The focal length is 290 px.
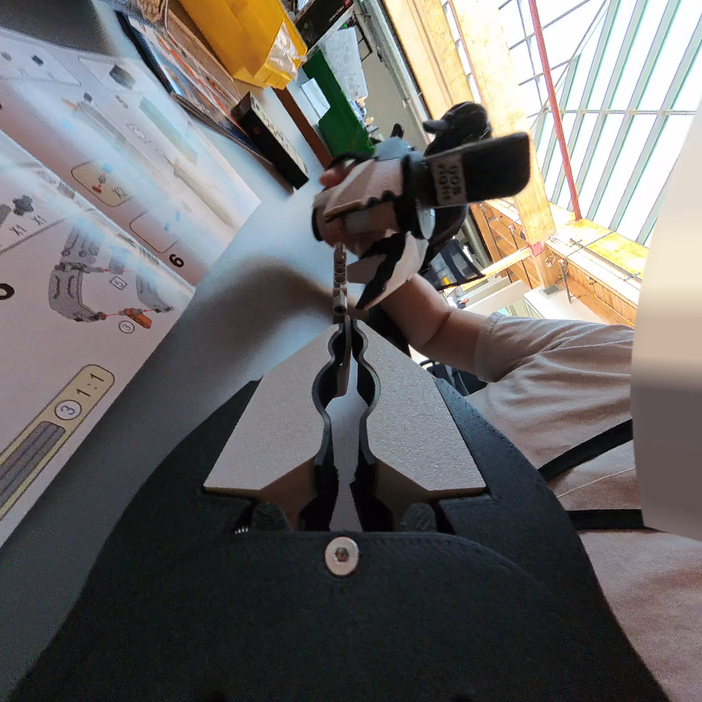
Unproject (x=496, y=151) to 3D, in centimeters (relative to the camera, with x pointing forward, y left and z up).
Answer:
(22.8, -11.3, 15.5)

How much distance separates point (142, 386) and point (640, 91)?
7.646 m

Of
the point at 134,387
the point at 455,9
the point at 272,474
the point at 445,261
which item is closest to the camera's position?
the point at 272,474

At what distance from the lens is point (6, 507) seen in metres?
0.074

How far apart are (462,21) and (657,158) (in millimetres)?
3777

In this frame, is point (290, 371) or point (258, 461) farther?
point (290, 371)

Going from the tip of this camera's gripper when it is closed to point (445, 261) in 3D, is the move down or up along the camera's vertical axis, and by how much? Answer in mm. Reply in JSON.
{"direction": "up", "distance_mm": 444}

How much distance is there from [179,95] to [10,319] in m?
0.267

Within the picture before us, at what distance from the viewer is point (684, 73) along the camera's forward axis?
407.4 centimetres

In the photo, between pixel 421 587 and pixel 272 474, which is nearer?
pixel 421 587

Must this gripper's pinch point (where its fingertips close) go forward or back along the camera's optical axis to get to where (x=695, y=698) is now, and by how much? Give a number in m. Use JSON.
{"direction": "forward", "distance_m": 0.022}

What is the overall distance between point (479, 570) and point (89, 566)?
0.105 m

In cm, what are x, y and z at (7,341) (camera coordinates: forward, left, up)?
(8.3, 9.7, 0.3)

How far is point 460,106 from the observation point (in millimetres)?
643

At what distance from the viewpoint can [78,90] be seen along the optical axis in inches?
6.17

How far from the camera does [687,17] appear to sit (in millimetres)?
3847

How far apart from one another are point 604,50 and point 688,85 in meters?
1.575

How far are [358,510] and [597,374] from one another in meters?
0.316

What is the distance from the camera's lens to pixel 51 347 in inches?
3.57

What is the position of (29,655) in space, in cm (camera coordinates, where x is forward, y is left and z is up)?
(6.9, 7.6, -7.2)

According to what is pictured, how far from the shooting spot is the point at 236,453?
72 mm

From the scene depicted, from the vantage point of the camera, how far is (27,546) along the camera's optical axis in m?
0.076

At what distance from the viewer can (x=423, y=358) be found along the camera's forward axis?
1862 mm

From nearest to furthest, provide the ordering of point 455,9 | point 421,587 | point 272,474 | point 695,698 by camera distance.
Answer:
point 421,587 → point 272,474 → point 695,698 → point 455,9

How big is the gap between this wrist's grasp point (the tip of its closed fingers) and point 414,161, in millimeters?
177

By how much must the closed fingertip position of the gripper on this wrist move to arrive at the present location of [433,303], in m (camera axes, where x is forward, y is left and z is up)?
(0.327, -0.134, 0.063)
